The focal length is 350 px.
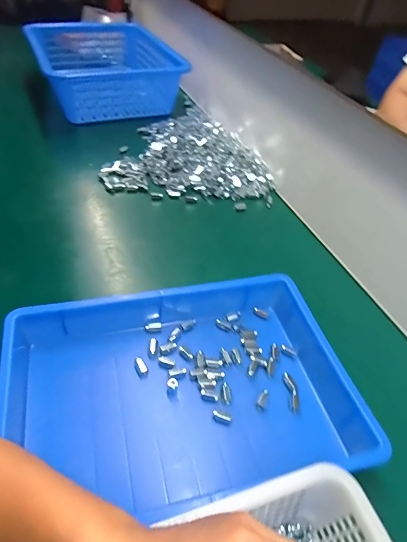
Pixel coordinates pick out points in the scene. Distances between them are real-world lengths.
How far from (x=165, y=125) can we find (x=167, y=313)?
1.913ft

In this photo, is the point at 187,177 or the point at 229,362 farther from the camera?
the point at 187,177

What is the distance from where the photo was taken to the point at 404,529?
0.458 meters

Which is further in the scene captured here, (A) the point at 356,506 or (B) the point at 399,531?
(B) the point at 399,531

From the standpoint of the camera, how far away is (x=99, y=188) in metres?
0.705

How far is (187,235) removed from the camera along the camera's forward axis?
0.682 meters

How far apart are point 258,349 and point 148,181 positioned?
427 millimetres

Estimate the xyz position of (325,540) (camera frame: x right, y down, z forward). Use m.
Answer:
(0.108, 0.240, 0.323)

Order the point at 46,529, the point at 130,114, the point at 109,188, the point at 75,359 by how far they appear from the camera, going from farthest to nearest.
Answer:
the point at 130,114, the point at 109,188, the point at 75,359, the point at 46,529

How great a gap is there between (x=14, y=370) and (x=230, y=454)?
0.867 ft

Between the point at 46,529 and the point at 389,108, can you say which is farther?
the point at 389,108

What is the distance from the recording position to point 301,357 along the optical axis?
1.553ft

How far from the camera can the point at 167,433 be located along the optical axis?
1.294ft

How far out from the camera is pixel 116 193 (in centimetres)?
69.6

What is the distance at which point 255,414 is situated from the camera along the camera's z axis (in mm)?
417

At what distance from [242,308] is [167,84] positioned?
2.205 feet

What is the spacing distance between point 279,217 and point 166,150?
294 mm

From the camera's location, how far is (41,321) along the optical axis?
1.382 feet

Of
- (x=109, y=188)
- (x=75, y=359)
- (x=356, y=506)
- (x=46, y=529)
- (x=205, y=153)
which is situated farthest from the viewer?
(x=205, y=153)

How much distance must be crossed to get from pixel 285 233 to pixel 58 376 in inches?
19.46

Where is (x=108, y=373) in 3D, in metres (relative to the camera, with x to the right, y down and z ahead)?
(-0.119, 0.127, 0.434)

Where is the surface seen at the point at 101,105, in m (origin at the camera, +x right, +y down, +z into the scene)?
(-0.256, -0.416, 0.873)

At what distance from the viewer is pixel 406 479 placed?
1.574ft
